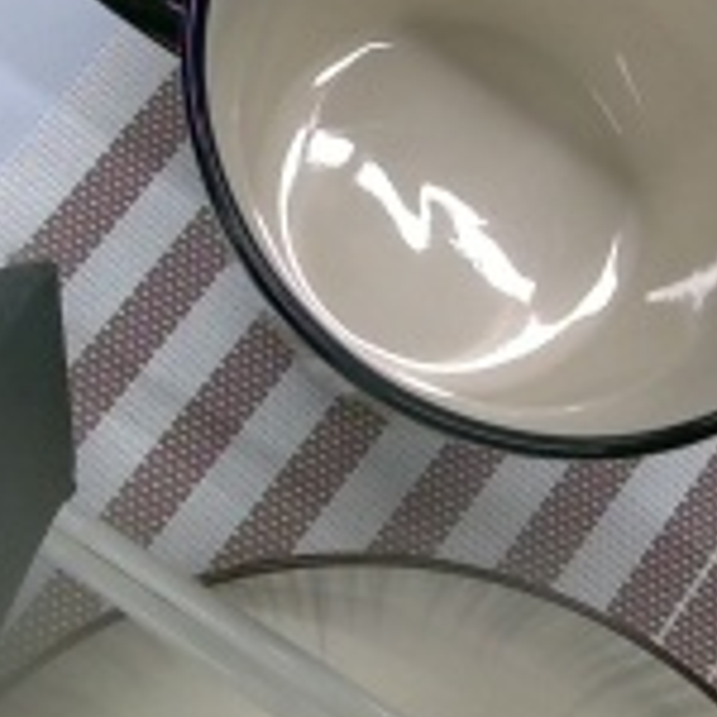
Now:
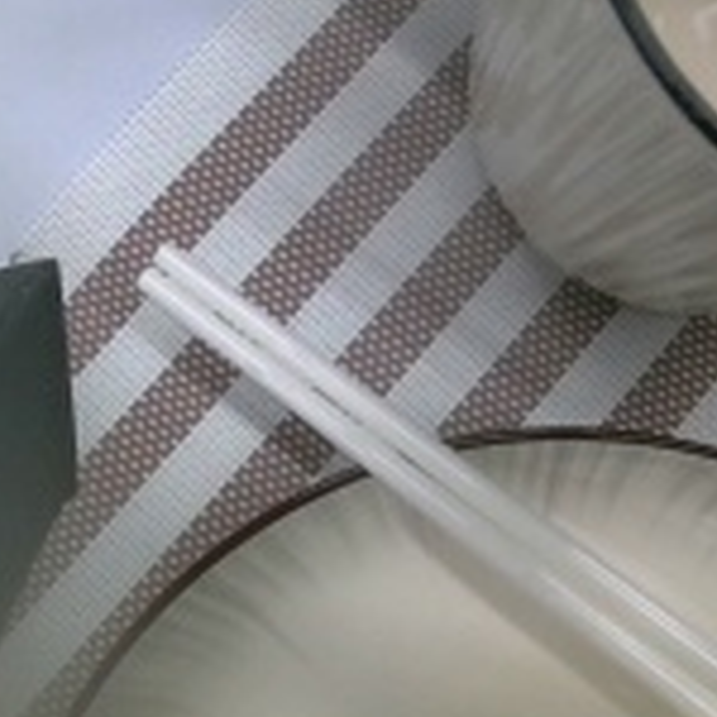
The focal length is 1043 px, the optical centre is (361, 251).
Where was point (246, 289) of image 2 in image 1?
hidden
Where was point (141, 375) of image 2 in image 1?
out of view
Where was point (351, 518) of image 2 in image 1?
[126, 652]
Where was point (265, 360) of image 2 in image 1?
hidden
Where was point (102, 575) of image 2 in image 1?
out of view
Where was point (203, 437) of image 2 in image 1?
out of view
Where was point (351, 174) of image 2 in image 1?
[131, 304]
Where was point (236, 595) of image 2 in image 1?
out of view
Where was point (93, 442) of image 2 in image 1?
out of view
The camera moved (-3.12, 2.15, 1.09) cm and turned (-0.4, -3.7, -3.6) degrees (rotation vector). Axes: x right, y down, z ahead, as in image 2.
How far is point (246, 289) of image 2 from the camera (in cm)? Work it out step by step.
Same point in image 1: hidden, so can't triangulate
Depth ≈ 19.7 cm
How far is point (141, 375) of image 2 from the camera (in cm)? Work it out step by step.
Same point in image 1: out of view, so can't triangulate
Depth ≈ 19.6 cm
